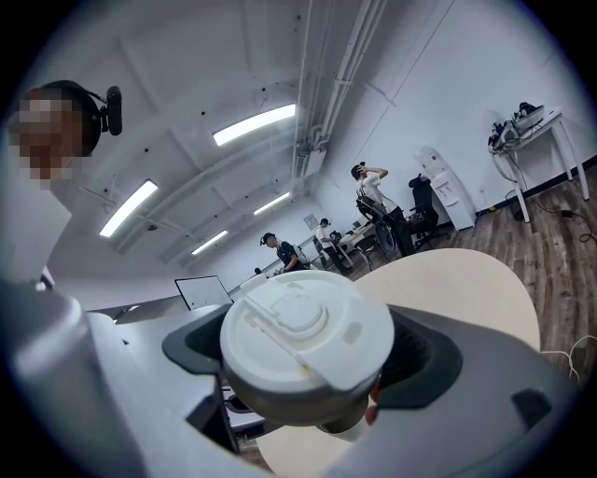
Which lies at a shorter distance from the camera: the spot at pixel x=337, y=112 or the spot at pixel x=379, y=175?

spot at pixel x=379, y=175

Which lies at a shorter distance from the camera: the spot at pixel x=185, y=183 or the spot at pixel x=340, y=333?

spot at pixel x=340, y=333

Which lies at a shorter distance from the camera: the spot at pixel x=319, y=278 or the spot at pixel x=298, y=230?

spot at pixel x=319, y=278

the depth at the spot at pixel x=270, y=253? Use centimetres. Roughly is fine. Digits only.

455

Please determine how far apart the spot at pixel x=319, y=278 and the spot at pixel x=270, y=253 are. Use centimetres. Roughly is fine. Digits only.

460

